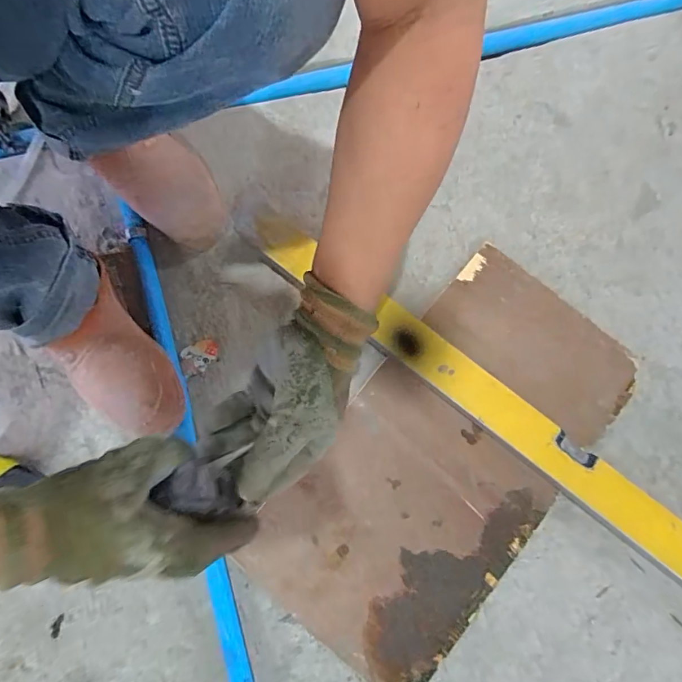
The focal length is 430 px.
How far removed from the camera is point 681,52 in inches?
23.62

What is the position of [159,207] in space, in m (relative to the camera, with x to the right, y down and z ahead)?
(-0.204, -0.149, 0.499)

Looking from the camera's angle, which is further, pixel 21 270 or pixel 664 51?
pixel 664 51

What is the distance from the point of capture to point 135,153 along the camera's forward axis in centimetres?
48.4

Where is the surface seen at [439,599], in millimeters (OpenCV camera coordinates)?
(99, 260, 419)

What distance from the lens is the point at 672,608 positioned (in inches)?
16.29

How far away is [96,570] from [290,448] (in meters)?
0.135

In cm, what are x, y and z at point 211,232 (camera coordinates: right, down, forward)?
(-15.1, -12.6, 51.6)

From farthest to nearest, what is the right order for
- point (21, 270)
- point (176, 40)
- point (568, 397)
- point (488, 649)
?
point (568, 397), point (488, 649), point (21, 270), point (176, 40)

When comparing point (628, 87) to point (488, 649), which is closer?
point (488, 649)

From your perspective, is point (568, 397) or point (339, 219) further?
point (568, 397)

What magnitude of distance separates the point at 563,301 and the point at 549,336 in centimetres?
5.0

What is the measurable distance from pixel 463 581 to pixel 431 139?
406 millimetres

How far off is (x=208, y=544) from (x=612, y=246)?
0.554m

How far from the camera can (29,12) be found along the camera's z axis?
28.4 centimetres

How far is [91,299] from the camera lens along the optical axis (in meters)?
0.424

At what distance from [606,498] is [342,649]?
0.301 m

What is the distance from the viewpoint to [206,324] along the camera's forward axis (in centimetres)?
50.7

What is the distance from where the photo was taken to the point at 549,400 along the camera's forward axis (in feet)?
1.529

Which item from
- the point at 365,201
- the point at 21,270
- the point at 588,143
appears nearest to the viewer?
the point at 365,201

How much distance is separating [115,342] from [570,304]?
19.59 inches

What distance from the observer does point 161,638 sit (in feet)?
1.368

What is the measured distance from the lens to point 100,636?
41.8 centimetres
